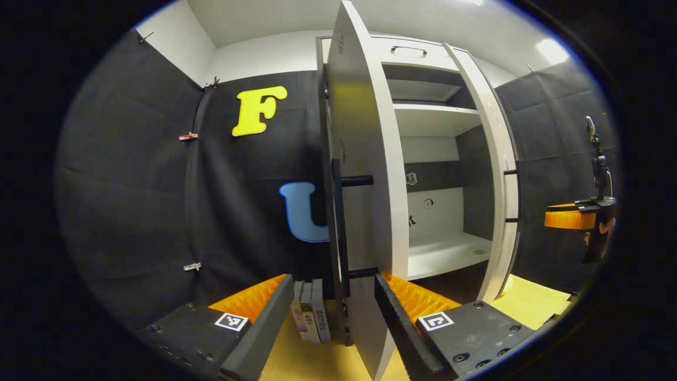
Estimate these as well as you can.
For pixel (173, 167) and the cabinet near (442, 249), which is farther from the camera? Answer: pixel (173, 167)
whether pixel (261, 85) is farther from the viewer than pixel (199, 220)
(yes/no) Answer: yes
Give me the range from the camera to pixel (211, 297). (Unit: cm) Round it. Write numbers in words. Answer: sixty-eight centimetres
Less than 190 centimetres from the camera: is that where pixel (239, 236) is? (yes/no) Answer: yes
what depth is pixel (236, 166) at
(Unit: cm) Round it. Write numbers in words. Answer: eighty-two centimetres
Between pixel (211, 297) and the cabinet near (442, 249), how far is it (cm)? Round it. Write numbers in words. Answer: one hundred nine centimetres
